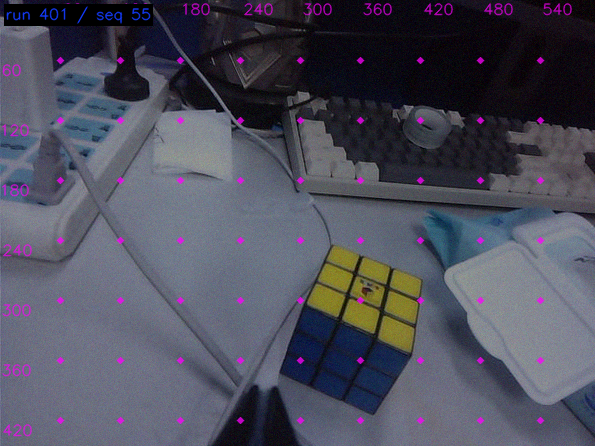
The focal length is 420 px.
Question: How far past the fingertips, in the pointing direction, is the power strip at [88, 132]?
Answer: Approx. 256 millimetres.

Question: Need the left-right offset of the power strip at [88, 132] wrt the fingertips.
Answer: Left 161 millimetres.

